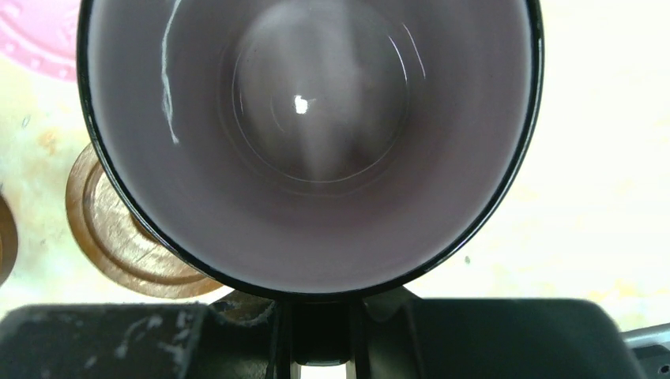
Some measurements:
In terms of distance to the camera, between point (549, 249) and point (1, 178) the larger belongs to point (549, 249).
Of point (152, 363) and point (537, 80), the one with the larger depth is point (537, 80).
The real-world distance between point (94, 33) and point (152, 363) is approximately 77mm.
The estimated depth of point (94, 33) from the camera is 74mm.
The additional distance from the camera to point (239, 290), beyond point (222, 354), is 49mm.
distance from point (1, 178) to point (537, 80) is roughly 264mm
